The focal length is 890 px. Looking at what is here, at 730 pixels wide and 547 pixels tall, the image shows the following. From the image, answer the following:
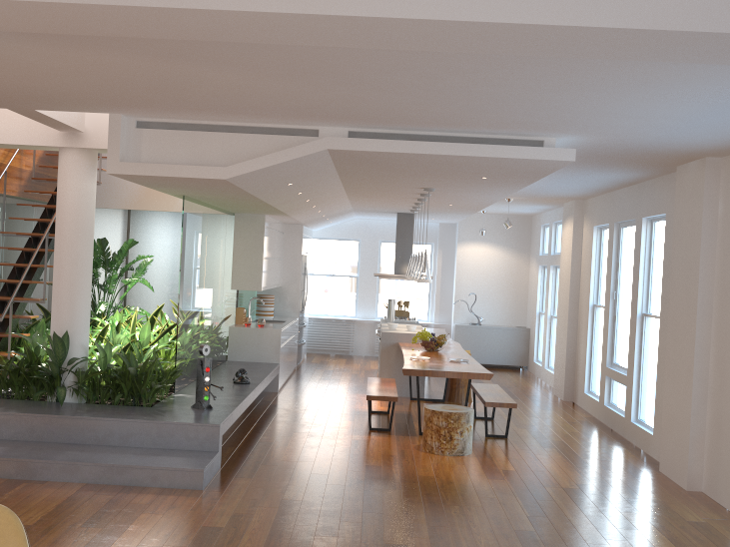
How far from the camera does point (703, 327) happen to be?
7.19m

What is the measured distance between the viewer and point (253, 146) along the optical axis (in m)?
6.60

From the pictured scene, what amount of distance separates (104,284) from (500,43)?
27.3 ft

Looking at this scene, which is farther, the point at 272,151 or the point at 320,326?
the point at 320,326

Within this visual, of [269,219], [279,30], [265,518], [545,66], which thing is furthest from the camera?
[269,219]

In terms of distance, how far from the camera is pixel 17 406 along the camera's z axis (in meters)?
7.29

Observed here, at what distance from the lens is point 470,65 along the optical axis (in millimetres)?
4374

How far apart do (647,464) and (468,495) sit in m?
2.32

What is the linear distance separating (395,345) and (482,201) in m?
2.27

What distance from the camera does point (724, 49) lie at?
139 inches

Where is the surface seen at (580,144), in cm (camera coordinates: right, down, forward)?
(165, -99, 682)

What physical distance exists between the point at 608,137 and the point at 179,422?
393 cm

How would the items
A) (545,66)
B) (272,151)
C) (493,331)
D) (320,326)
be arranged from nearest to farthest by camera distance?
(545,66), (272,151), (493,331), (320,326)

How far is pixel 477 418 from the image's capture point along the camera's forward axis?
10.1 m

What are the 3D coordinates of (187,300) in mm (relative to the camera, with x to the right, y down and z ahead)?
(-1764, 273, 8765)

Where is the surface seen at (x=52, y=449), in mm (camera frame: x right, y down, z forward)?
(-2400, 1354, 6765)

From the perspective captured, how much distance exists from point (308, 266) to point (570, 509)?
927 cm

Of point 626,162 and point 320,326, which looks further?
point 320,326

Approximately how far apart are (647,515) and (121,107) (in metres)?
4.73

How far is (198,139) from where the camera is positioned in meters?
6.60

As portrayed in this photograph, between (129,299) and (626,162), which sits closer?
(626,162)

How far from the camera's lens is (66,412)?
7146 millimetres

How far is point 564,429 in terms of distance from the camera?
383 inches
